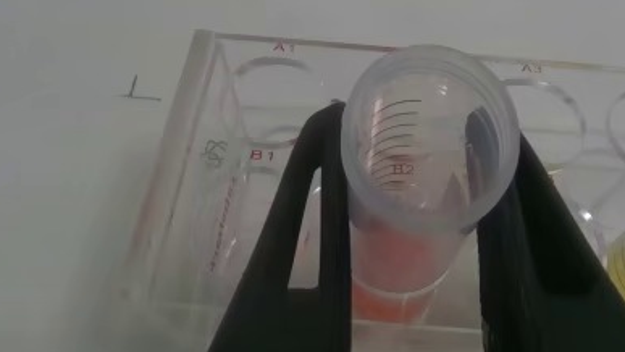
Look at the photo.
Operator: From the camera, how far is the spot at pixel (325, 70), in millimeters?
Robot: 217 mm
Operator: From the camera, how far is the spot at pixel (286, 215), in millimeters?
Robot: 96 mm
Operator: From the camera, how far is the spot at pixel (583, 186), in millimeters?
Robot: 188 mm
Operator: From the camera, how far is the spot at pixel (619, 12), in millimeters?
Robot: 246 mm
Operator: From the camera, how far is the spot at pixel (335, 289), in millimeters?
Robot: 83 mm
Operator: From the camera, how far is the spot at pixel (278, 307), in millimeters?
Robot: 80 mm
